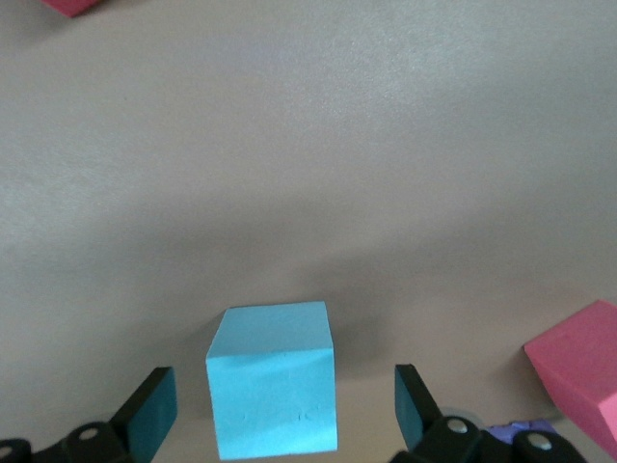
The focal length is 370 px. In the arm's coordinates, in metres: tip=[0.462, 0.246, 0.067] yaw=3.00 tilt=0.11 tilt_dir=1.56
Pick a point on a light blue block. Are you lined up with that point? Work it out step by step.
Light blue block: at (272, 381)
Where the gripper would land: (287, 349)
Offset right in the image ≈ -0.007 m
Offset up in the image ≈ -0.013 m
Image right, in the arm's axes = (cos(yaw), sin(yaw)) = (cos(3.00), sin(3.00)) = (-0.990, 0.141)
Image up, in the arm's axes = (-sin(yaw), cos(yaw)) = (-0.141, -0.990)
Move = offset right × image right + offset up × image up = -0.007 × (-0.990, 0.141) + (-0.013) × (-0.141, -0.990) = (0.009, 0.012) m
Goal = tip + move = (0.462, 0.246) + (0.009, 0.012) = (0.471, 0.258) m
Distance to move = √(0.009² + 0.012²) = 0.015 m
Lined up (within 0.02 m)? 0.015 < 0.02, so yes
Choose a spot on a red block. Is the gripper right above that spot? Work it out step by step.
Red block: at (578, 370)
Where the gripper would land: (287, 349)
Offset right in the image ≈ 0.165 m
Offset up in the image ≈ -0.031 m
Image right, in the arm's axes = (cos(yaw), sin(yaw)) = (cos(3.00), sin(3.00)) = (-0.990, 0.141)
Image up, in the arm's axes = (-sin(yaw), cos(yaw)) = (-0.141, -0.990)
Move = offset right × image right + offset up × image up = 0.165 × (-0.990, 0.141) + (-0.031) × (-0.141, -0.990) = (-0.159, 0.054) m
Goal = tip + move = (0.462, 0.246) + (-0.159, 0.054) = (0.303, 0.300) m
Distance to move = √((-0.159)² + 0.054²) = 0.168 m
Lined up (within 0.02 m)? 0.168 ≥ 0.02, so no
